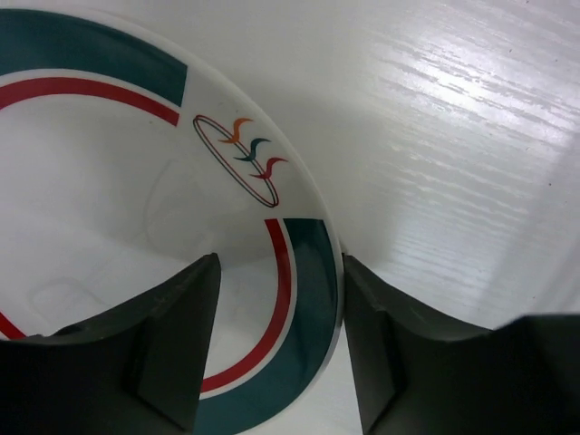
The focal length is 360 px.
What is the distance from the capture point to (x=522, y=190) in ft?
0.41

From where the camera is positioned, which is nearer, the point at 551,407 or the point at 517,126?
the point at 551,407

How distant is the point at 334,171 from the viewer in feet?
0.42

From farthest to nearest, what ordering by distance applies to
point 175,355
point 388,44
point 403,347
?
point 388,44, point 175,355, point 403,347

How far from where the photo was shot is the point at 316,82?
11.7cm

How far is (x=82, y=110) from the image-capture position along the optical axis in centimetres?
11.7

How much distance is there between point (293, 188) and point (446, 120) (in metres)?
0.06

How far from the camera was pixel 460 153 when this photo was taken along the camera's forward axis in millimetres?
122

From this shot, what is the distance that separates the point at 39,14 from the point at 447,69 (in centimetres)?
12.5

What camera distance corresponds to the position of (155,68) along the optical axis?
4.27 inches

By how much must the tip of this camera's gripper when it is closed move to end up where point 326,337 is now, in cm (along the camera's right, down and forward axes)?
(2.1, 3.2, 0.0)

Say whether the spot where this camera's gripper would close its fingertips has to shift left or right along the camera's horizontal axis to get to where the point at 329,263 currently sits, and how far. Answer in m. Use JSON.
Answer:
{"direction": "right", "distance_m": 0.020}

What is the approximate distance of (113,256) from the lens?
14.2cm

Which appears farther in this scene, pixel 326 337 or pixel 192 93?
pixel 326 337

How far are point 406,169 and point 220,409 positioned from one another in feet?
0.47

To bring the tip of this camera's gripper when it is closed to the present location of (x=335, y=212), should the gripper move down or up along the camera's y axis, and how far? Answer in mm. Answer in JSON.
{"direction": "up", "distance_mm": 21}

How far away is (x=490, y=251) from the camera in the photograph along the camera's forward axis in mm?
136

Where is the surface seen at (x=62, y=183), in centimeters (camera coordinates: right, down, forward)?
(-8.5, -1.3, 12.9)

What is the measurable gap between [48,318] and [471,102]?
18.7 cm

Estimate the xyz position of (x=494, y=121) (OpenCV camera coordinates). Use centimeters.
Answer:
(6.7, -3.2, 11.7)

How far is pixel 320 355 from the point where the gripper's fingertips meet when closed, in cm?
4.6

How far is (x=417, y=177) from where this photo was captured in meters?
0.13

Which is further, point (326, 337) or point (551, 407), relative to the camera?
point (326, 337)

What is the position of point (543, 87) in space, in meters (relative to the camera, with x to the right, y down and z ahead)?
(0.079, -0.041, 0.111)

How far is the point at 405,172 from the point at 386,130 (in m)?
0.02

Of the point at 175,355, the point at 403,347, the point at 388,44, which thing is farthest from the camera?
the point at 388,44

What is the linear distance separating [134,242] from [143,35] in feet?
0.24
